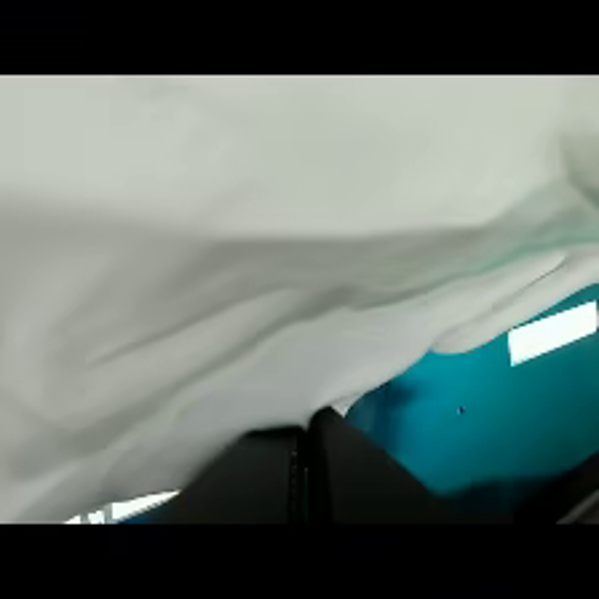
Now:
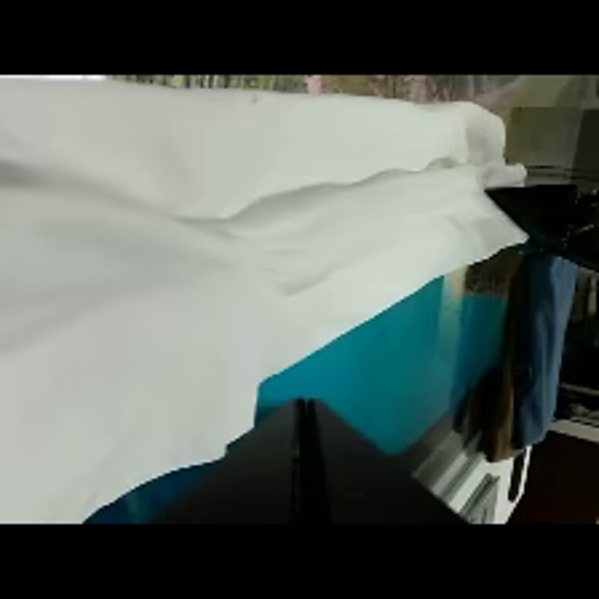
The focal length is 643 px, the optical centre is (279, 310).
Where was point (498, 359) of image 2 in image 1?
out of view
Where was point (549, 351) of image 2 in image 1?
out of view
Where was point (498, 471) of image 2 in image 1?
out of view
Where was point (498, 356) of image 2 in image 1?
out of view
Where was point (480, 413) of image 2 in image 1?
out of view
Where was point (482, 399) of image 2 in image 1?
out of view
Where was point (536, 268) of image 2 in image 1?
out of view
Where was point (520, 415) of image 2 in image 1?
out of view
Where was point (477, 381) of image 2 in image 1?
out of view
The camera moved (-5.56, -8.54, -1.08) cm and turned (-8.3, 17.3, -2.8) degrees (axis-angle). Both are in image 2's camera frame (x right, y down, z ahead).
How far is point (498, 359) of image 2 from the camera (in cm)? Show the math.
Same point in image 1: out of view, so can't triangulate
Depth ≈ 90.0 cm
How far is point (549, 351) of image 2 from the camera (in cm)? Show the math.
Same point in image 1: out of view, so can't triangulate
Depth ≈ 85.0 cm
